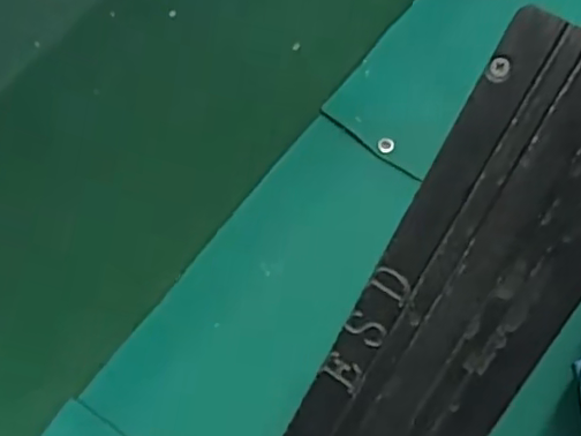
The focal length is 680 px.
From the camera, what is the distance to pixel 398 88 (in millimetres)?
453

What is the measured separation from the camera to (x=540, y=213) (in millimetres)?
261

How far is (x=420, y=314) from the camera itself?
0.942 ft

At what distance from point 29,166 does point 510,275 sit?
0.308 meters

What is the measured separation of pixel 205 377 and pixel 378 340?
0.423ft

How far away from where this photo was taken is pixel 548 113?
25.8cm

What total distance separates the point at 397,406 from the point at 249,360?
0.116m

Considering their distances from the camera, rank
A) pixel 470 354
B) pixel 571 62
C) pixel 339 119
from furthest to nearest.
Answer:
pixel 339 119
pixel 470 354
pixel 571 62

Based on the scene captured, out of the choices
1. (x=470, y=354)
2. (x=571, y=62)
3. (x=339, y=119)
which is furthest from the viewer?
(x=339, y=119)

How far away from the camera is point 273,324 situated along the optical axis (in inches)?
15.55

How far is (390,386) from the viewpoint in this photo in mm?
297

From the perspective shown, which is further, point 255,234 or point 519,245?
point 255,234

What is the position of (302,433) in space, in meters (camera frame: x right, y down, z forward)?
(0.006, 0.101, 0.316)

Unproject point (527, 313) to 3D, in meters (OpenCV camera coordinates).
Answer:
(0.094, 0.038, 0.265)

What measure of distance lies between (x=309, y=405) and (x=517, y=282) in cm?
11.2

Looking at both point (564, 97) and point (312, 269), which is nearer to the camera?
point (564, 97)

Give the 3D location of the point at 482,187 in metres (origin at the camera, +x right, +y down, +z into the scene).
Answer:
(0.076, -0.012, 0.268)

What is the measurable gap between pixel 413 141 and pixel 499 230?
7.05 inches

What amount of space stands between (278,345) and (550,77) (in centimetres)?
21.2

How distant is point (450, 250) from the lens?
277 mm

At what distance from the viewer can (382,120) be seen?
44.2 centimetres

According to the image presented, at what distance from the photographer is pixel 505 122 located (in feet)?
0.864

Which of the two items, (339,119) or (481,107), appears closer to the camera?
(481,107)
